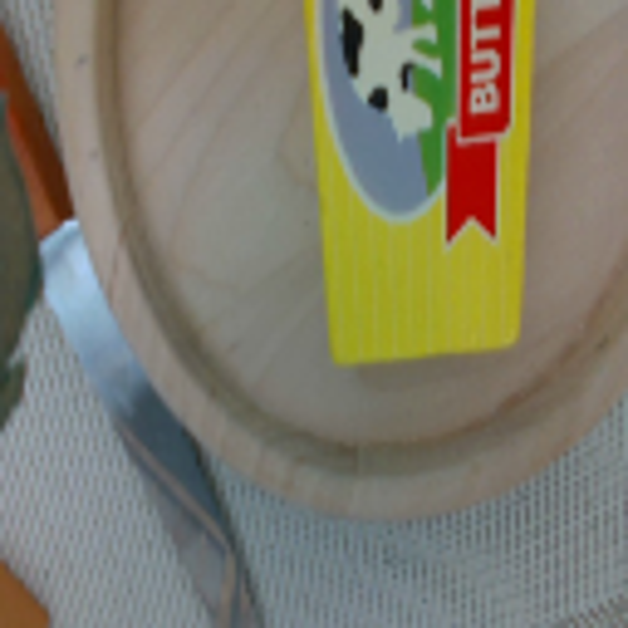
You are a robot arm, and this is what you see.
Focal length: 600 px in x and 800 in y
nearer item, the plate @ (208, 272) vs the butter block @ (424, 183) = butter block
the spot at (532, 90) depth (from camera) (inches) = 4.5
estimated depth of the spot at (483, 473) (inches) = 5.0
